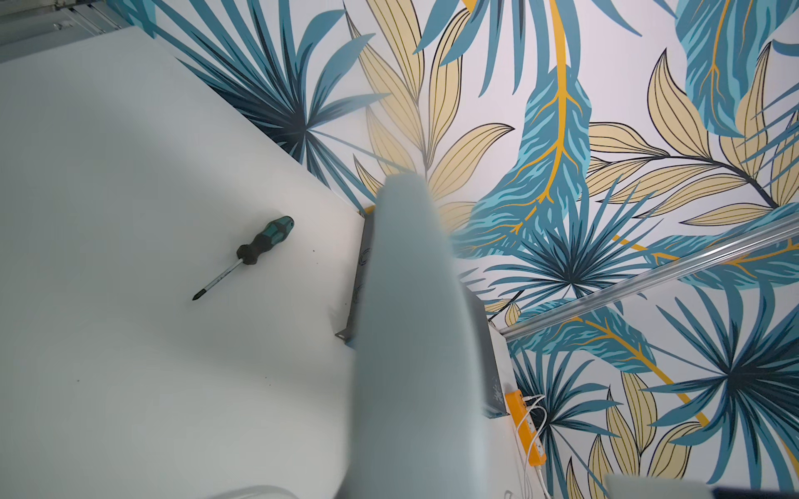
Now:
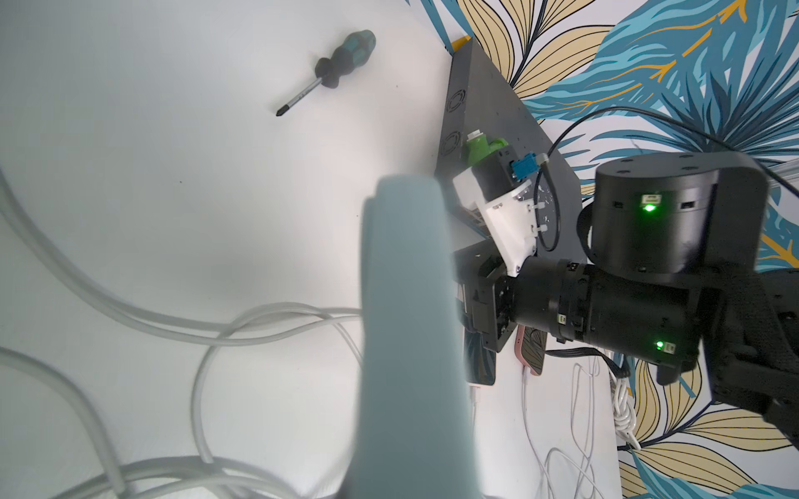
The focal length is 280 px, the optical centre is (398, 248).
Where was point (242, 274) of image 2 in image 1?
[127, 473]
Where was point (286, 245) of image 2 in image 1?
[184, 427]
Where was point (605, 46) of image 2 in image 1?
[474, 213]
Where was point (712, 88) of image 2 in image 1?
[551, 239]
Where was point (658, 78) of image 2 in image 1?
[515, 232]
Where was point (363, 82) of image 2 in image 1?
[282, 253]
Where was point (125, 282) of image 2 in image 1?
out of view
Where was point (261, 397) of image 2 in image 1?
out of view
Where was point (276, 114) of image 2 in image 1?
[193, 298]
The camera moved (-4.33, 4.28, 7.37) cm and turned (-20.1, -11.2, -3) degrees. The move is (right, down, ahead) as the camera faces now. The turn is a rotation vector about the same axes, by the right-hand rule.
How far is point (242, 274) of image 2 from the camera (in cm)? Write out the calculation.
Same point in image 1: (127, 473)
Lens distortion: small, but non-square pixels can throw off triangulation
Estimated depth ≈ 21.5 cm
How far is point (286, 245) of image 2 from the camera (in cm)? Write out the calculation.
Same point in image 1: (184, 427)
Lens distortion: small, but non-square pixels can throw off triangulation
Estimated depth ≈ 24.1 cm
